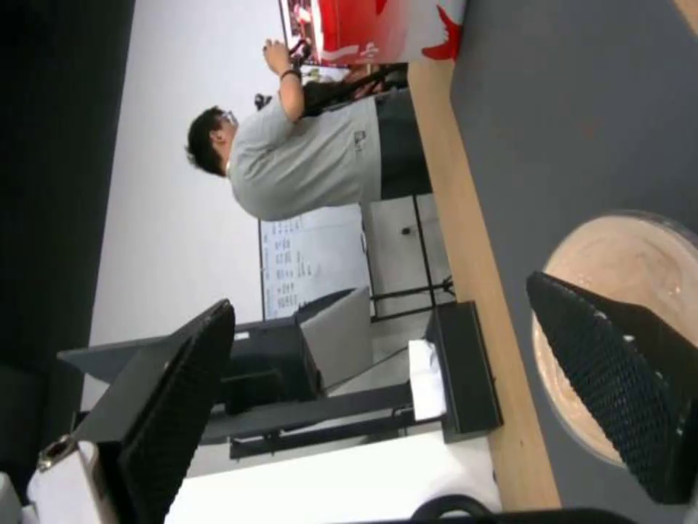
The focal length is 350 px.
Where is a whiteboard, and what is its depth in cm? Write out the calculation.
Position in the image: (313, 252)
Opposite edges: (262, 268), (365, 254)
Size in the image = sqrt((365 - 262)**2 + (268 - 254)**2) = 104 px
True size ~ 94.0 cm
Distance = focal length * true size / size in the image = 350 * 94.0 / 104 = 316.3 cm
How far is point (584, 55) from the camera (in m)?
0.38
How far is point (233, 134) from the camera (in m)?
1.60
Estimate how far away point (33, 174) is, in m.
3.32
